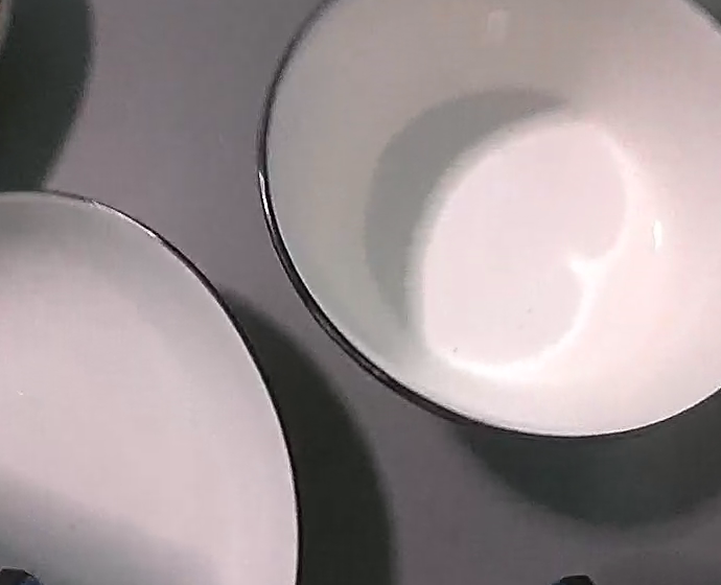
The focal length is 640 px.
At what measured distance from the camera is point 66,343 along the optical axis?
174mm

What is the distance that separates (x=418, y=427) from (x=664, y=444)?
2.77 inches

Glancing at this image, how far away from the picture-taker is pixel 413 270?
0.172 metres

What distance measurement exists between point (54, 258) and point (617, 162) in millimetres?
162

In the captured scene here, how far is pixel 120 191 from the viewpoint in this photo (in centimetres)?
18.3

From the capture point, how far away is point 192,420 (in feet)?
0.550

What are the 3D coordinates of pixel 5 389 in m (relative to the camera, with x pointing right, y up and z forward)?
(-0.106, -0.026, 0.173)

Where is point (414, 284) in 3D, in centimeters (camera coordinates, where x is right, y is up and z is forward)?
(1.4, 0.2, 17.2)

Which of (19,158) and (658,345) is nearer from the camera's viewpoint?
(658,345)

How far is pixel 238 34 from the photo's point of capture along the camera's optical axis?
0.628ft

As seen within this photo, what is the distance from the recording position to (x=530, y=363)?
0.545ft

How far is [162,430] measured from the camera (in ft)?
0.552

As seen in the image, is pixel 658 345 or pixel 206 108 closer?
pixel 658 345

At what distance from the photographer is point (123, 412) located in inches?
6.69

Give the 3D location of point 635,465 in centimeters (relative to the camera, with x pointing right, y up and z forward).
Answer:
(7.7, -4.4, 16.2)

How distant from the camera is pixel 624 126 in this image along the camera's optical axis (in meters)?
0.176

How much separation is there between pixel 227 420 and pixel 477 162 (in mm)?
98

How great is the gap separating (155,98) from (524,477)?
0.506ft

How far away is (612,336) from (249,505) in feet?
0.348

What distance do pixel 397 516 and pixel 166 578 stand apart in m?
0.066
